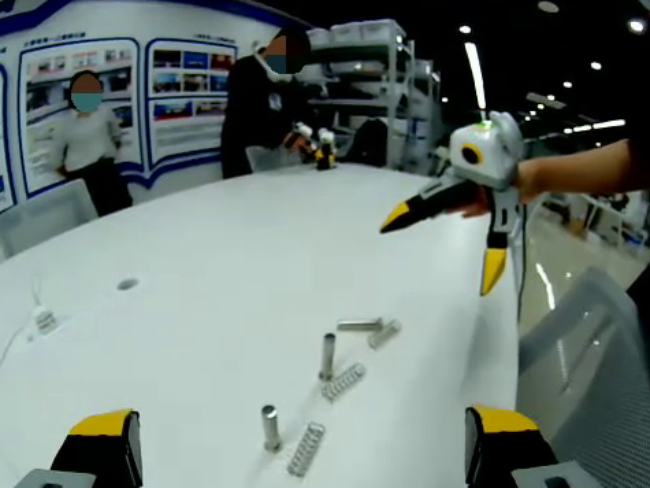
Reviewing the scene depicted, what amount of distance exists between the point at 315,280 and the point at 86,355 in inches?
14.60

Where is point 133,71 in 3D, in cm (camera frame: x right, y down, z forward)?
(-138.2, -136.9, 155.6)

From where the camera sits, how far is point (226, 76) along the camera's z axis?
2328 mm

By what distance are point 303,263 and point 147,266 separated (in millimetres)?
308

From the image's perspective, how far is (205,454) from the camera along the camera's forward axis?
0.186 m

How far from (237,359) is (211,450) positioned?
4.69 inches

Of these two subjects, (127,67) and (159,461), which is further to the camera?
(127,67)

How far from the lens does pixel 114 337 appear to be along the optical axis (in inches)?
11.85

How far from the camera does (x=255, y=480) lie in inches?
6.76

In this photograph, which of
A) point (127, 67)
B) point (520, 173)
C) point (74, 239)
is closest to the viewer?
point (520, 173)

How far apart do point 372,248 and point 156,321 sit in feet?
1.431

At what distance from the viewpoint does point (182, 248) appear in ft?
1.866

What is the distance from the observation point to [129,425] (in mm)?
68

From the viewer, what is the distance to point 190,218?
0.756 m

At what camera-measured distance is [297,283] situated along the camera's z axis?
18.31 inches

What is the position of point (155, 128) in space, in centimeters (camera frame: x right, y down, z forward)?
(-131.7, -97.3, 190.5)

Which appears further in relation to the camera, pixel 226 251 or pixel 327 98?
pixel 327 98

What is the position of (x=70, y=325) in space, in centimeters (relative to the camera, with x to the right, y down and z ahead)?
(-38.9, 11.3, 30.3)

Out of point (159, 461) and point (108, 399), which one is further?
point (108, 399)

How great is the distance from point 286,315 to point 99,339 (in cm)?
27.4

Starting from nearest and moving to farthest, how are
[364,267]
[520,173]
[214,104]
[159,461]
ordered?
[159,461], [520,173], [364,267], [214,104]

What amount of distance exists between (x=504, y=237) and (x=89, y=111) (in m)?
2.145

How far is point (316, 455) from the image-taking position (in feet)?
0.655
